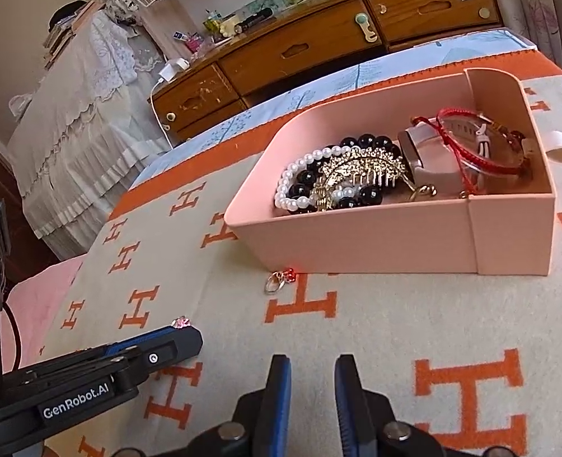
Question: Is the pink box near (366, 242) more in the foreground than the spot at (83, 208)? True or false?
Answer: True

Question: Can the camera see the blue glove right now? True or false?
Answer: False

